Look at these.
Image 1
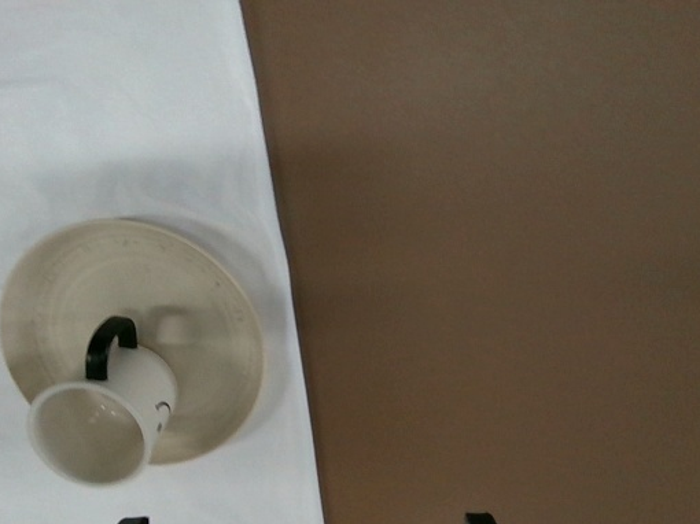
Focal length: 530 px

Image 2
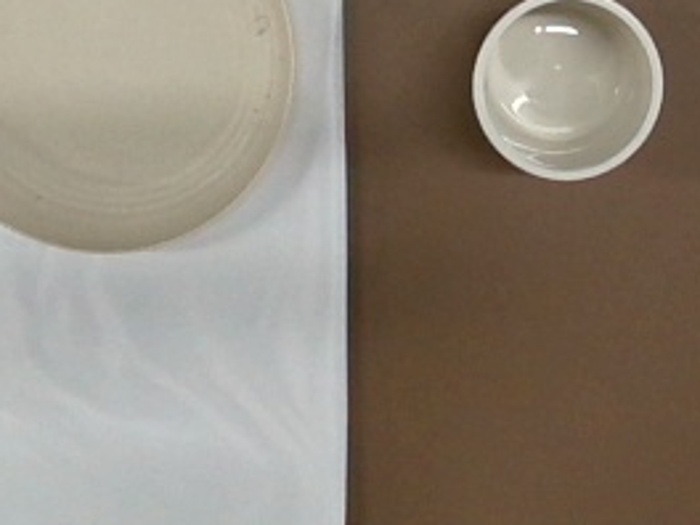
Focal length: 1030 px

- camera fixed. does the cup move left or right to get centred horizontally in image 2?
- Left
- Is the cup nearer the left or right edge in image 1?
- Left
